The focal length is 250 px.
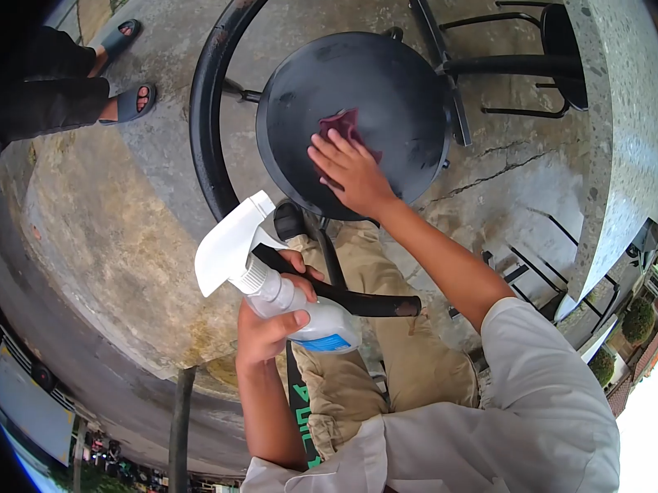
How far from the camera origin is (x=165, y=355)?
148.0 cm

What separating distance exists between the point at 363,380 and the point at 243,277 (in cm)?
48.4

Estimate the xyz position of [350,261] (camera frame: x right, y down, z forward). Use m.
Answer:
(0.073, 0.051, 0.866)

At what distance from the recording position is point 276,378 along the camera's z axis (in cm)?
30.7

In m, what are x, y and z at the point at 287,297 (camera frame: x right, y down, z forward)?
(-0.040, 0.048, 0.235)

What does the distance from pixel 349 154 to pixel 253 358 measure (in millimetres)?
348

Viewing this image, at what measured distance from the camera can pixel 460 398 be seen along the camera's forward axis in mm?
388

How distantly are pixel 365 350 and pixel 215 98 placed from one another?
1.483m

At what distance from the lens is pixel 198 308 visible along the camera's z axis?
132.5 centimetres

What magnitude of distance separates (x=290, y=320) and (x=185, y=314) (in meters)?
1.426

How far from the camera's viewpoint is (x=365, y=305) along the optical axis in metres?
0.331

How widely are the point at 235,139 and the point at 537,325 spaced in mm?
925

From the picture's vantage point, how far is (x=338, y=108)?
22.77 inches

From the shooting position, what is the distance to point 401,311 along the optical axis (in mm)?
345

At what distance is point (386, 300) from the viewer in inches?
13.51

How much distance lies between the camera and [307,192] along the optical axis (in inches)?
25.47

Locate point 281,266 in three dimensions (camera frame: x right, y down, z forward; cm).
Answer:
(-5.6, 2.3, 29.3)
